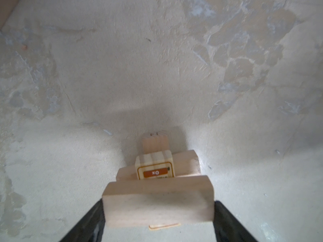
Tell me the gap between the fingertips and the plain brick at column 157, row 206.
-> 0.006m
